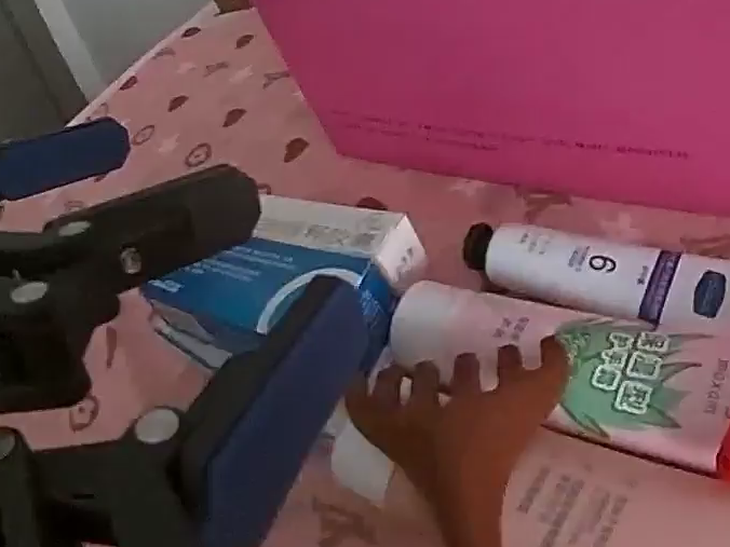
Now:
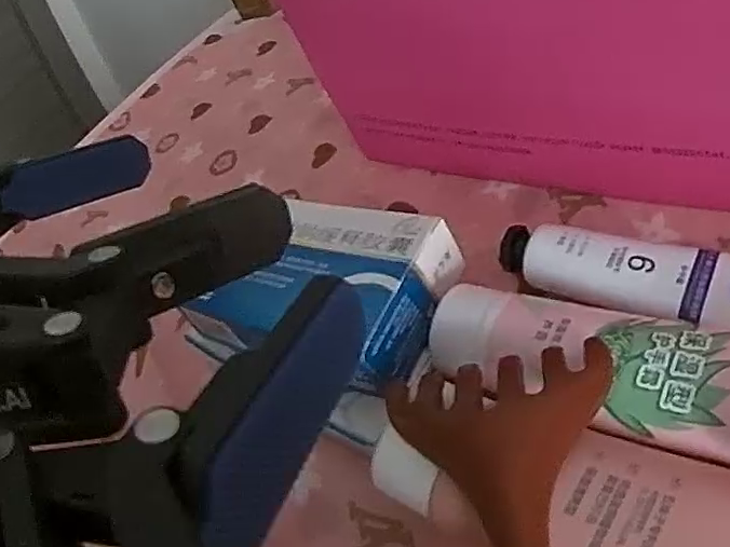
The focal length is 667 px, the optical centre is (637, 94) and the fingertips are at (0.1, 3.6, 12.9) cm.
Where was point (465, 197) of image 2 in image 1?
[433, 194]
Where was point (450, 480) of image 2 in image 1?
[406, 476]
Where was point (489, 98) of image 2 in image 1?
[469, 98]
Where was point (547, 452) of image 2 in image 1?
[502, 450]
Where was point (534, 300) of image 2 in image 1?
[494, 298]
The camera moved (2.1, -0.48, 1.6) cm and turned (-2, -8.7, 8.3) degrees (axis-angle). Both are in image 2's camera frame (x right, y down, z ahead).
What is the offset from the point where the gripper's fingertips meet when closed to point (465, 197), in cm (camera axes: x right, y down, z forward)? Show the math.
Match in image 1: (433, 194)
Lens distortion: too large to triangulate
Depth ≈ 28.3 cm
Right of the camera ≈ -7.5 cm
Down from the camera ≈ 4.5 cm
From the fingertips = (right, down, depth) - fingertips = (-7.5, 4.5, 28.3) - (0.1, 3.6, 12.9) = (-7.6, 0.9, 15.4) cm
Between the fingers? no
